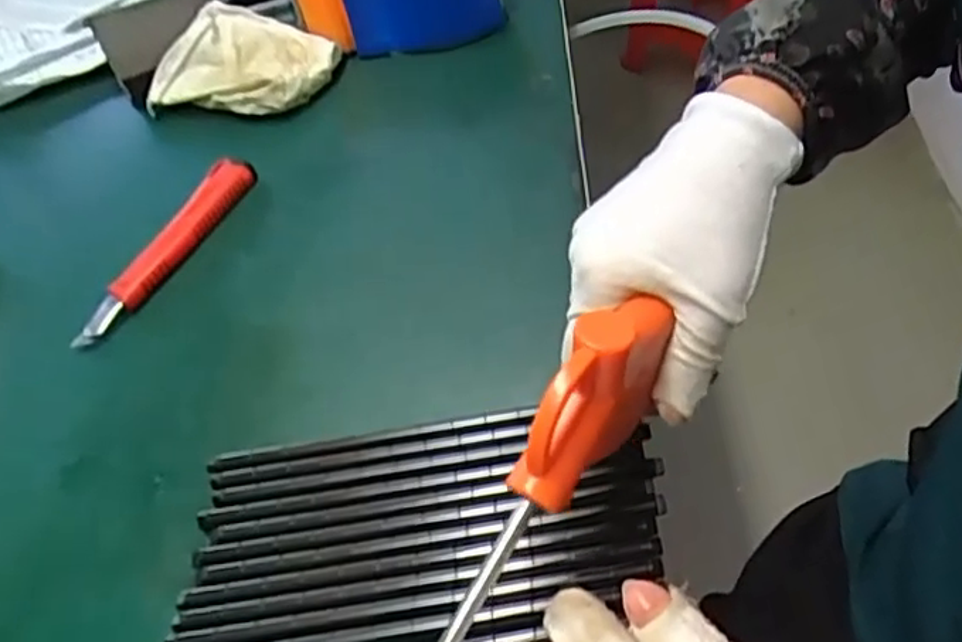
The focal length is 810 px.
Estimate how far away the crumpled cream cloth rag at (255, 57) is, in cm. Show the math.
Edges: (161, 58), (341, 57)
True size parallel to the image plane ≈ 11.6 cm
Size in pixels = √((341 - 161)² + (58 - 57)²) = 180 px
Distance from the camera = focal length × true size / size in pixels = 810 × 11.6 / 180 = 52.2 cm
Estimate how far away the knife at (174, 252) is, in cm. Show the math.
Edges: (245, 162), (77, 349)
True size parallel to the image plane ≈ 13.0 cm
Size in pixels = √((245 - 77)² + (349 - 162)²) = 251 px
Distance from the camera = focal length × true size / size in pixels = 810 × 13.0 / 251 = 42.0 cm
